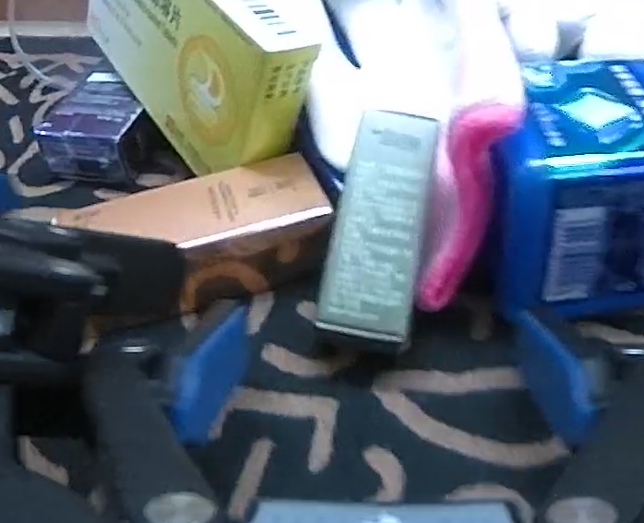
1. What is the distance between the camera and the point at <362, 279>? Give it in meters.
Approximately 0.164 meters.
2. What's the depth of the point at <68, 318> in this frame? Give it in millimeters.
Approximately 111 millimeters.
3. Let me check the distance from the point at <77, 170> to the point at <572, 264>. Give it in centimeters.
Approximately 18.2 centimeters.
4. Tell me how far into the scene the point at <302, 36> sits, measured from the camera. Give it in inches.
Approximately 7.3 inches.
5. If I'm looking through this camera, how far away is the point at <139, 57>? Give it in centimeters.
Approximately 23.8 centimeters.
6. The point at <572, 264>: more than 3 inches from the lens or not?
Yes.
